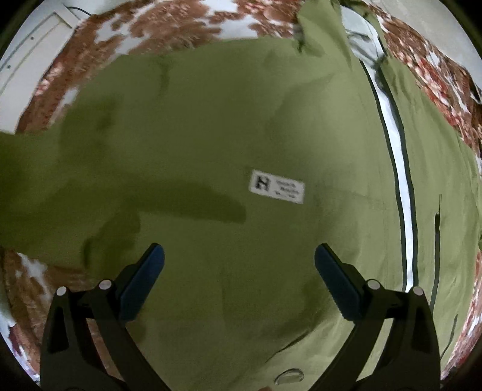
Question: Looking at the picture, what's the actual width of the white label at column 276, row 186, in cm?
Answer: Just about 2.0 cm.

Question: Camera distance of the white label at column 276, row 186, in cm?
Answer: It's 15.7 cm away.

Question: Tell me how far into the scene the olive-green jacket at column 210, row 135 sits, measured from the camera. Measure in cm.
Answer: Somewhere near 16.4 cm.

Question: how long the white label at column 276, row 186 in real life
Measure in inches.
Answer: Looks like 1.9 in.

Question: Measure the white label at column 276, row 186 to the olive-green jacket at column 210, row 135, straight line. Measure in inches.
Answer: Approximately 3.0 in.

